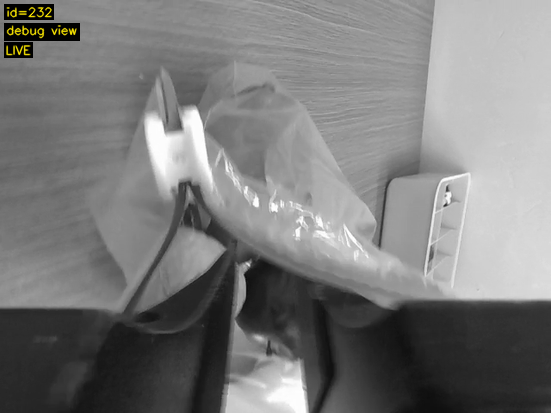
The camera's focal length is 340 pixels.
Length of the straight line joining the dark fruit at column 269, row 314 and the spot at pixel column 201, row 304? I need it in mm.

167 mm

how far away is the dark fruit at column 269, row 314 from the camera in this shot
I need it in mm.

240 mm

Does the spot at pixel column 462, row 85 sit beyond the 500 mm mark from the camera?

Yes

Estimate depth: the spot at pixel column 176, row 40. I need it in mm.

236 mm

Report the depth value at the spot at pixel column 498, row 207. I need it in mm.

652 mm

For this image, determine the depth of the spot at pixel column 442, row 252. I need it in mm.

713 mm

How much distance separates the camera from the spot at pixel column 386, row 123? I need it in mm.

524 mm

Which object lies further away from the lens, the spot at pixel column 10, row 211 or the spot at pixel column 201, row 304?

The spot at pixel column 10, row 211

